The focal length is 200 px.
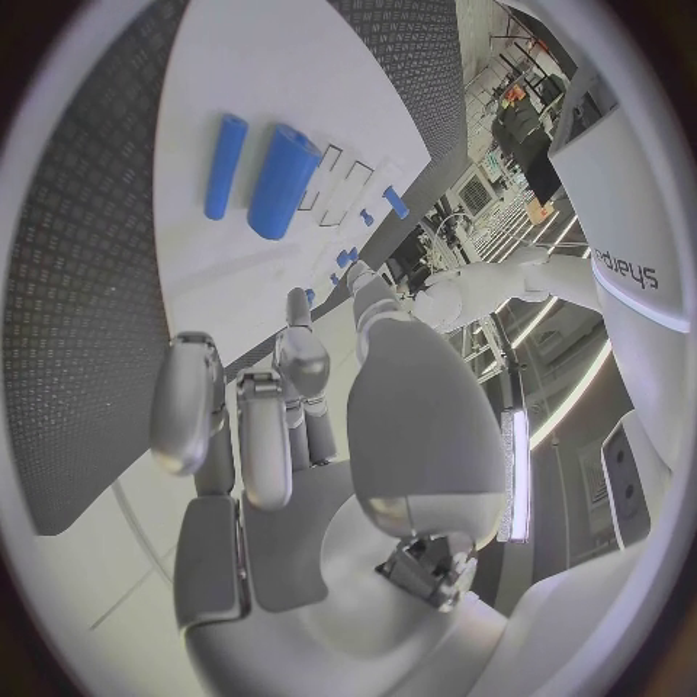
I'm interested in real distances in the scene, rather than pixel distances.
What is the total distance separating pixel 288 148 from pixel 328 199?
0.371ft

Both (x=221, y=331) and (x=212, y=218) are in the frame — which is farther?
(x=221, y=331)

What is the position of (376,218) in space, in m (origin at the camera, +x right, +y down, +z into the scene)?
(0.064, -0.191, 0.327)

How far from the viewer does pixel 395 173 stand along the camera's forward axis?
238mm

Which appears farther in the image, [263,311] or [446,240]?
[446,240]

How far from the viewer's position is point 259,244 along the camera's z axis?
0.172 meters

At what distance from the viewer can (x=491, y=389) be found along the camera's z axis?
8.437 feet

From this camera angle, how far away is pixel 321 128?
4.47 inches

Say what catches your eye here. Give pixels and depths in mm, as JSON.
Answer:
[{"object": "thin blue rod", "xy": [224, 163], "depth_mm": 77}, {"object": "cylinder", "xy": [279, 180], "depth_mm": 103}]

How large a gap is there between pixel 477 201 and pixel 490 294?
8.146 ft

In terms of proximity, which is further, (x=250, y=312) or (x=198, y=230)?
(x=250, y=312)

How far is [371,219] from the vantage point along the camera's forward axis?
25.8cm

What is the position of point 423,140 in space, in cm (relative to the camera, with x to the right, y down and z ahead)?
(11.8, -24.3, 20.9)

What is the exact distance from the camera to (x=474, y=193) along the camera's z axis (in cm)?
185.2

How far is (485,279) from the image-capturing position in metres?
0.364

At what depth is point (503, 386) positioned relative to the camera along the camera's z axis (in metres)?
2.378

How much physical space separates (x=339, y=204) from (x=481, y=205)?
2.760 meters

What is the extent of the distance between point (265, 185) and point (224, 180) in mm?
29
